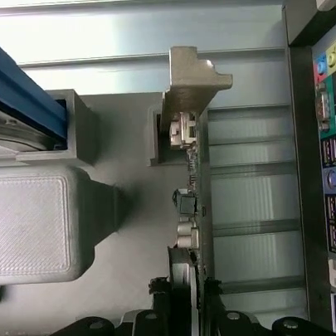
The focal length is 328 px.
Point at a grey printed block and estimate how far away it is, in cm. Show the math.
Pixel: (19, 224)
Edge pixels: (41, 165), (45, 282)
Apparent size = √((45 - 41)² + (282 - 165)²) = 117 px
Actual size ≈ 2.8 cm
Depth = focal length × actual size / apparent size = 328 × 2.8 / 117 = 7.8 cm
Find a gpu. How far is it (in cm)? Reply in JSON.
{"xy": [189, 199], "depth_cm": 15.1}
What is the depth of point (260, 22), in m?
0.22
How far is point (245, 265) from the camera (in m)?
0.23
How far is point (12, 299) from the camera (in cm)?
21.5
